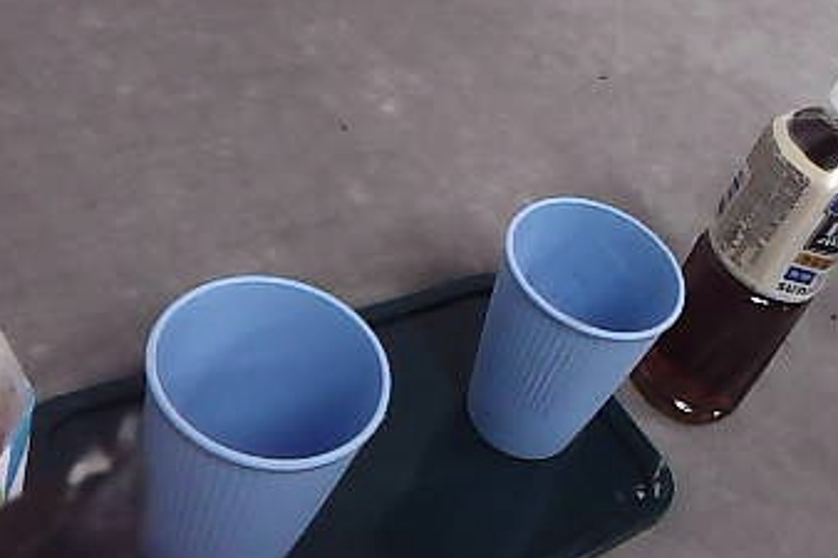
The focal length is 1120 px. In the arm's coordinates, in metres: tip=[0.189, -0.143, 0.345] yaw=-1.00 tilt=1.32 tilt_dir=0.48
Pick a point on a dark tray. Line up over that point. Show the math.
Dark tray: pixel (442, 529)
Where the gripper would land: below the picture
Error right in the picture ≈ 0.050 m
Error up in the picture ≈ 0.233 m
Picture right, in the arm's axes = (cos(yaw), sin(yaw)) = (cos(-1.00), sin(-1.00)) = (0.540, -0.841)
Picture up, in the arm's axes = (-sin(yaw), cos(yaw)) = (0.841, 0.540)
Move = error right × picture right + error up × picture up = 0.050 × (0.540, -0.841) + 0.233 × (0.841, 0.540) = (0.223, 0.084) m
Target = tip + move = (0.189, -0.143) + (0.223, 0.084) = (0.412, -0.059) m
Distance to move = √(0.223² + 0.084²) = 0.238 m
Lined up already (within 0.02 m)? 0.238 ≥ 0.02, so no
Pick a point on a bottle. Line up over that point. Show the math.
Bottle: pixel (811, 182)
Where the gripper would land: below the picture
Error right in the picture ≈ 0.164 m
Error up in the picture ≈ 0.314 m
Picture right, in the arm's axes = (cos(yaw), sin(yaw)) = (cos(-1.00), sin(-1.00)) = (0.540, -0.841)
Picture up, in the arm's axes = (-sin(yaw), cos(yaw)) = (0.841, 0.540)
Move = error right × picture right + error up × picture up = 0.164 × (0.540, -0.841) + 0.314 × (0.841, 0.540) = (0.353, 0.032) m
Target = tip + move = (0.189, -0.143) + (0.353, 0.032) = (0.542, -0.111) m
Distance to move = √(0.353² + 0.032²) = 0.354 m
Lined up already (within 0.02 m)? 0.354 ≥ 0.02, so no
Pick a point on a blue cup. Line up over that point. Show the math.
Blue cup: pixel (266, 373)
Where the gripper would land: below the picture
Error right in the picture ≈ -0.039 m
Error up in the picture ≈ 0.230 m
Picture right, in the arm's axes = (cos(yaw), sin(yaw)) = (cos(-1.00), sin(-1.00)) = (0.540, -0.841)
Picture up, in the arm's axes = (-sin(yaw), cos(yaw)) = (0.841, 0.540)
Move = error right × picture right + error up × picture up = -0.039 × (0.540, -0.841) + 0.230 × (0.841, 0.540) = (0.172, 0.157) m
Target = tip + move = (0.189, -0.143) + (0.172, 0.157) = (0.361, 0.014) m
Distance to move = √(0.172² + 0.157²) = 0.233 m
Lined up already (within 0.02 m)? 0.233 ≥ 0.02, so no
